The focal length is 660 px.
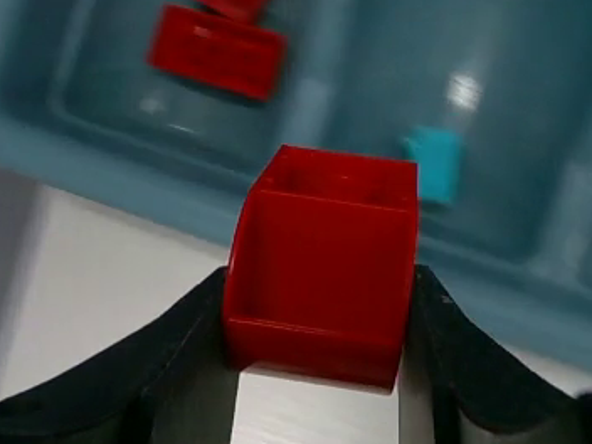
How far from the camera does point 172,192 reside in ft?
0.846

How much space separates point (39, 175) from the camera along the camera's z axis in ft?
0.876

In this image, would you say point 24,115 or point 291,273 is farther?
point 24,115

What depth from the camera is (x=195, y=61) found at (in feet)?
1.030

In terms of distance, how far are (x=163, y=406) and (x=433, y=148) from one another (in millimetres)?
232

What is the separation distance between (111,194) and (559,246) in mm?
183

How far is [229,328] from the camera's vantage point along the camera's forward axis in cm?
12.1

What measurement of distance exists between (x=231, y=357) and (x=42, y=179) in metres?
0.175

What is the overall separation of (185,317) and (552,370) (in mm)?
246

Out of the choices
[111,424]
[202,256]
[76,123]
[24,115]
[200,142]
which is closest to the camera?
[111,424]

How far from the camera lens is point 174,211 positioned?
0.258 m

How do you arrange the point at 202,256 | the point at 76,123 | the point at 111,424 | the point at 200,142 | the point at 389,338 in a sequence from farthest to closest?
the point at 202,256 → the point at 200,142 → the point at 76,123 → the point at 389,338 → the point at 111,424

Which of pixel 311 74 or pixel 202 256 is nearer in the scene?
pixel 311 74

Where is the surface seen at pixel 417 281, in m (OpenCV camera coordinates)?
(0.024, 0.012, 0.129)

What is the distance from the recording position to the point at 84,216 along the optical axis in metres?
0.364

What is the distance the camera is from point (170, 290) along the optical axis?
355 mm

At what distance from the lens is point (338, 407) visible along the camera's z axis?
340 millimetres

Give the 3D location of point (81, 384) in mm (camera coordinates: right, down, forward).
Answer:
(-27, 20, 84)

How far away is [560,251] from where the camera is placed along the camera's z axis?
0.267 meters

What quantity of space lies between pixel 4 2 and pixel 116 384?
0.238 m

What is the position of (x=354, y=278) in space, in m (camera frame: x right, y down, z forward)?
(0.011, 0.010, 0.118)

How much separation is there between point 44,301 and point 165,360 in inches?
11.89

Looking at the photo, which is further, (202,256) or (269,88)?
(202,256)
